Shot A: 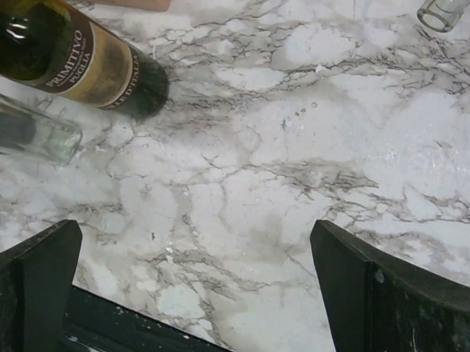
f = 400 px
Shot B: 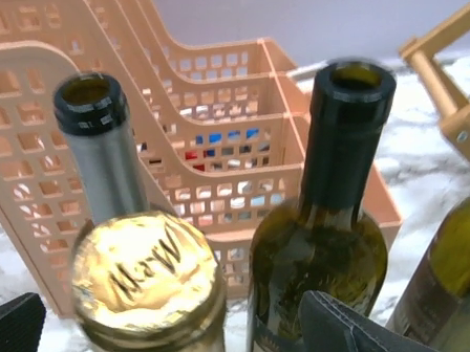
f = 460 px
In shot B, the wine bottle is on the right.
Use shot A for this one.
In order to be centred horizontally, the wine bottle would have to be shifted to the right.
